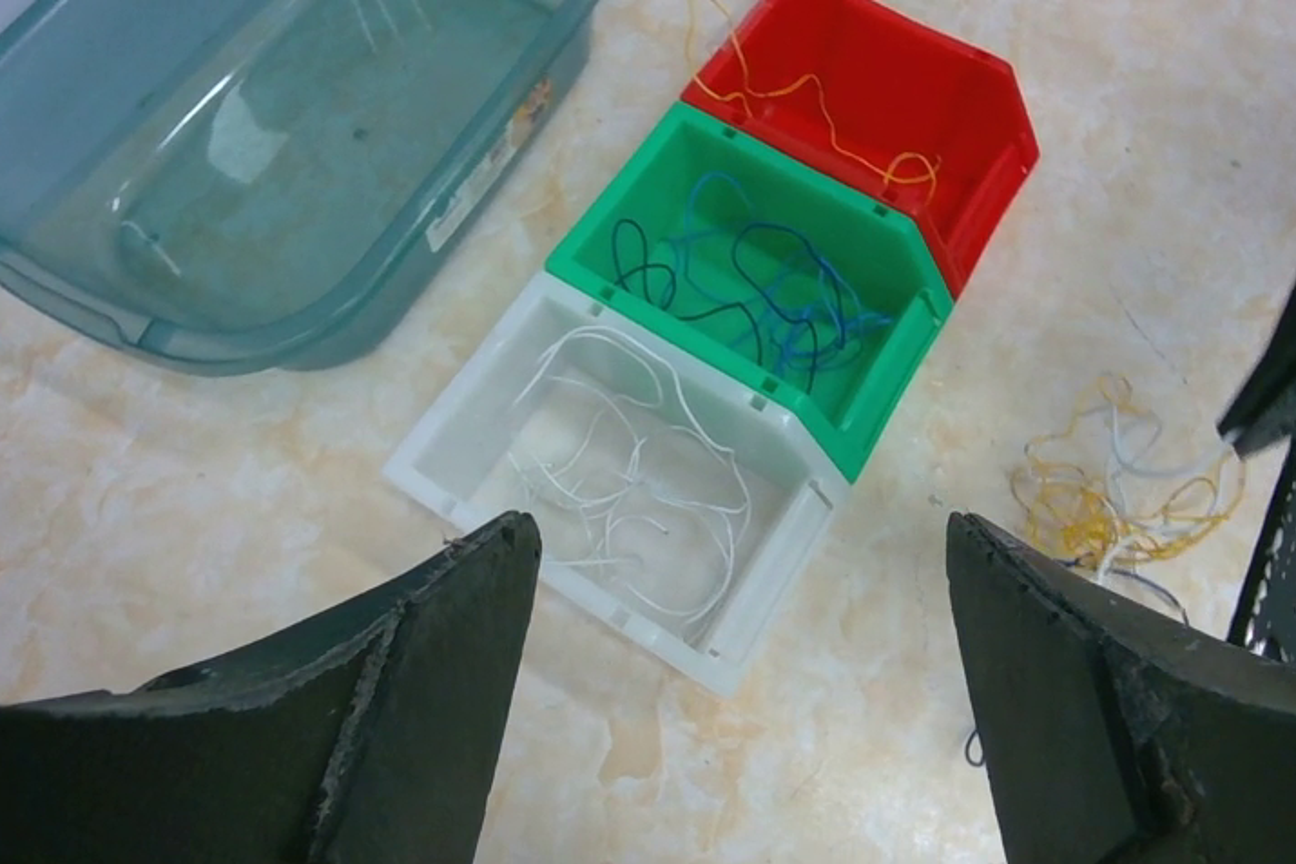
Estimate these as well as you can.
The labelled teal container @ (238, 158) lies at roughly 47.9 cm from the camera.
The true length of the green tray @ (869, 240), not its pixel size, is 18.1 cm.
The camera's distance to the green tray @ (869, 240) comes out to 40.2 cm.
